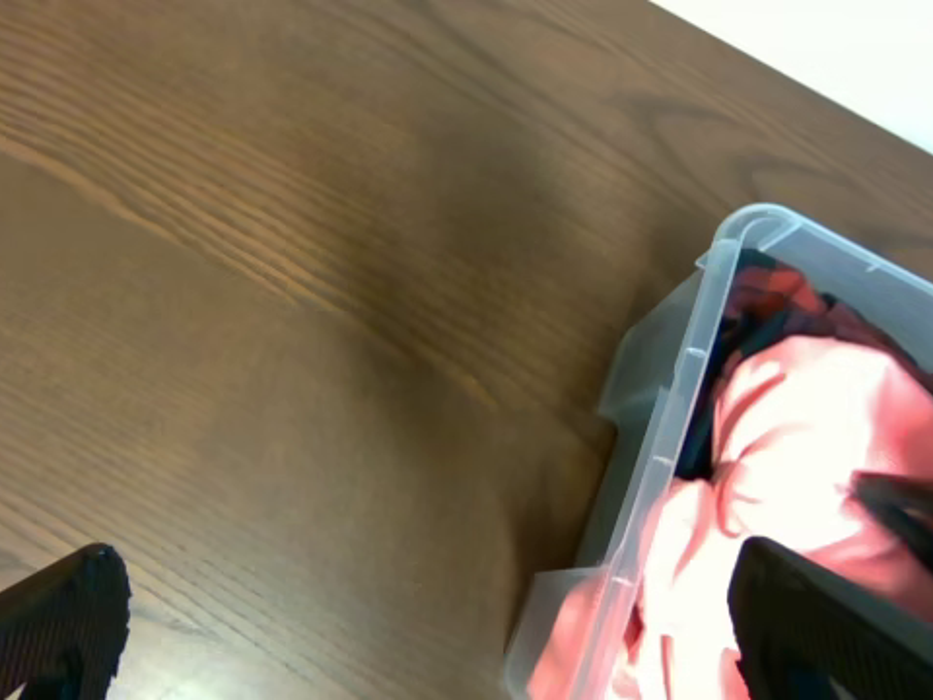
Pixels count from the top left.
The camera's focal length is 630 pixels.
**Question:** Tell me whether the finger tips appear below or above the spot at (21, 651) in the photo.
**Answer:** above

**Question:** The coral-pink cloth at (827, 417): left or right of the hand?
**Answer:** right

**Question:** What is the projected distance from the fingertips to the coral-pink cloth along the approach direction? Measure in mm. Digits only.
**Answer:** 153

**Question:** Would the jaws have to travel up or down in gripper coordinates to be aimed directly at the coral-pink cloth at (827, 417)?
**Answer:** down

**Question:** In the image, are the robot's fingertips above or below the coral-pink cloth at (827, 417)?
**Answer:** below

